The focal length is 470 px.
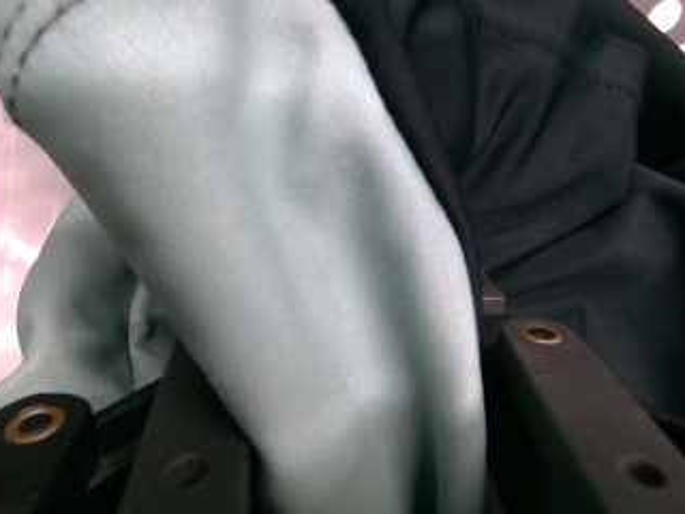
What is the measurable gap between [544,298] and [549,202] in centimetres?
2.3

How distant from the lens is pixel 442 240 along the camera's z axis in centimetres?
6.1

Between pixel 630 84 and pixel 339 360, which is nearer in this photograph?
pixel 339 360

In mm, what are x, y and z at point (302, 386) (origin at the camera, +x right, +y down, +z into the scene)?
(-5, 16, 58)

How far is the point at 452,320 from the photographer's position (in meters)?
0.061

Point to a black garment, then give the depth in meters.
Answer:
(596, 183), 0.110 meters

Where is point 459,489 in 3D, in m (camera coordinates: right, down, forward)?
(0.016, 0.032, 0.065)

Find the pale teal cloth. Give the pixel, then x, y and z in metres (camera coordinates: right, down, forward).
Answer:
[296,266], at (-0.006, 0.001, 0.057)

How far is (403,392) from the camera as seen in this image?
0.211 feet

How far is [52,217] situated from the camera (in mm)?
126

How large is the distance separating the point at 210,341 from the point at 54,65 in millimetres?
34

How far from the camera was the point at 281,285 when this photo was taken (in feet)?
0.184

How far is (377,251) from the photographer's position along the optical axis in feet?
0.200

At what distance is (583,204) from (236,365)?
0.298ft

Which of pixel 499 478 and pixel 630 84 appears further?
pixel 630 84

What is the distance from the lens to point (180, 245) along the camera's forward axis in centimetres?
5.2

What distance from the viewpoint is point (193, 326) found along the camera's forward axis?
0.056 m

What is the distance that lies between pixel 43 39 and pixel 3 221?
100 mm
